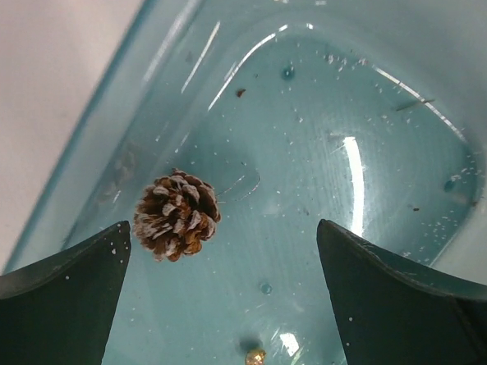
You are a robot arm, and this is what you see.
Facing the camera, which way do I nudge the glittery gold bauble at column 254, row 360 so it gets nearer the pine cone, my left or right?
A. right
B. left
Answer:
A
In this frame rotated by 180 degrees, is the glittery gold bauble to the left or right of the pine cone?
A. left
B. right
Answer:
A
